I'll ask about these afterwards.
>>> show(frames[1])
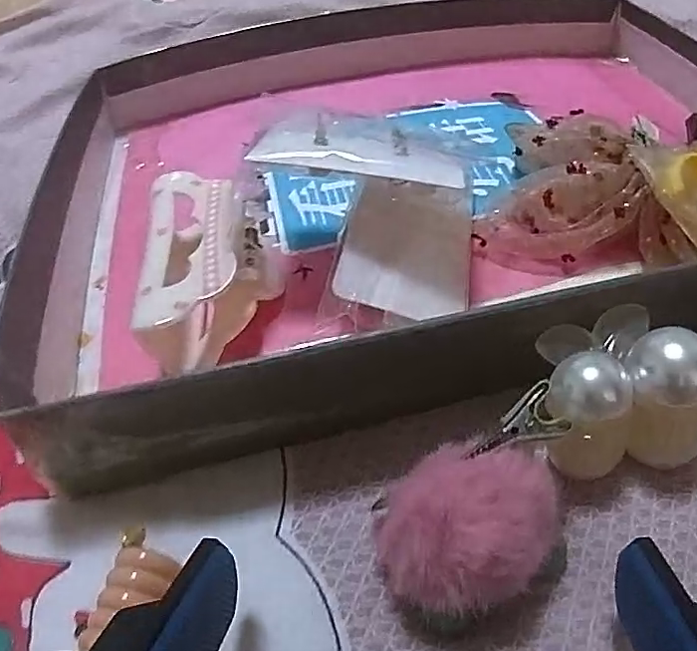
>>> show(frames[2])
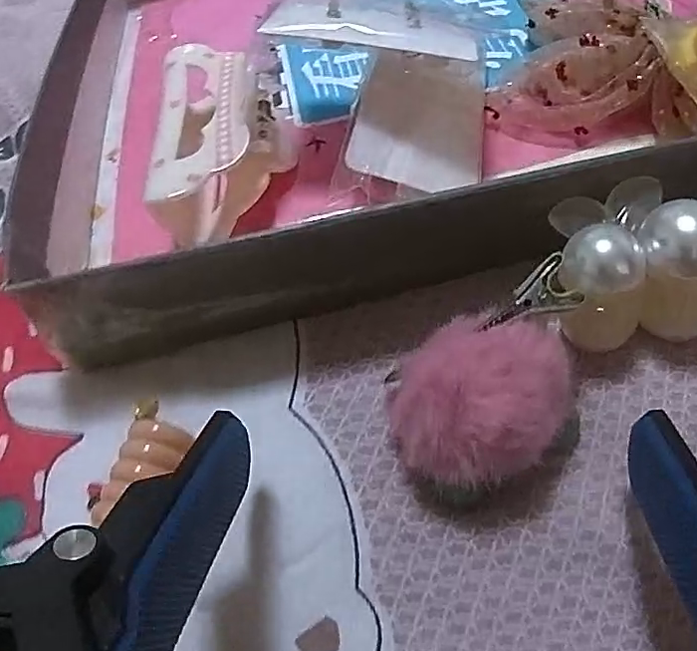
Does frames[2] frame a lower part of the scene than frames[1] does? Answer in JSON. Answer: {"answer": "yes"}
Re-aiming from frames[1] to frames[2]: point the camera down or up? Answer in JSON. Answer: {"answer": "down"}
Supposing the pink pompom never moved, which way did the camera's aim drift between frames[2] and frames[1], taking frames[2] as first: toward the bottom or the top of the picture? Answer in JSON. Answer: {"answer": "the top"}
